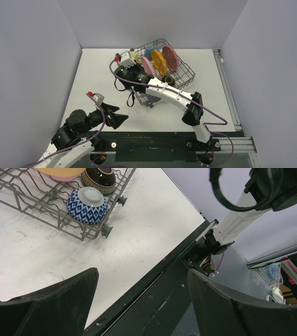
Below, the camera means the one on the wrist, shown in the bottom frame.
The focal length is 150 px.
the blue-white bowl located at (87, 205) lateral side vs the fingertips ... left
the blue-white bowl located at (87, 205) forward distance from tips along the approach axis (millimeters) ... 265
